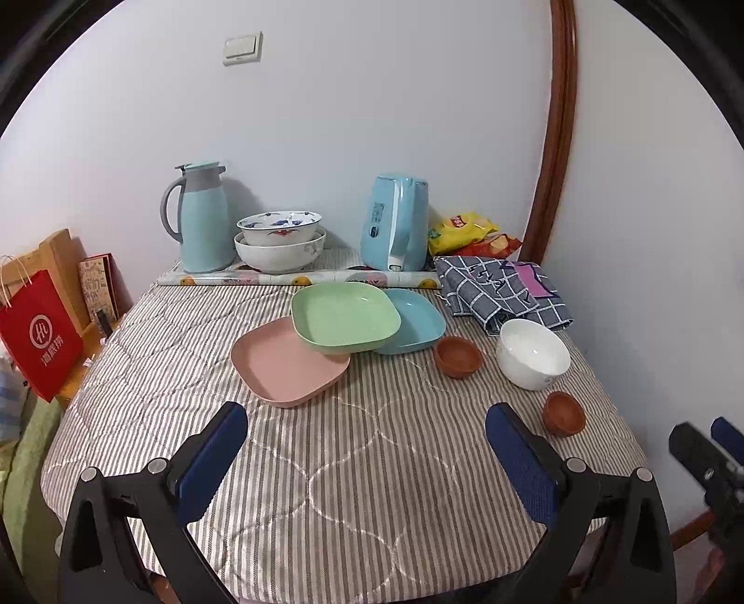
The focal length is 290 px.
<question>Could a parallel gripper set to 84 mm close around the kettle seen at column 396, row 225?
(A) No
(B) Yes</question>
<answer>A</answer>
<question>How far does the kettle seen at column 396, row 225 lie from the point of view of this shot?
(A) 847 mm
(B) 487 mm</question>
<answer>B</answer>
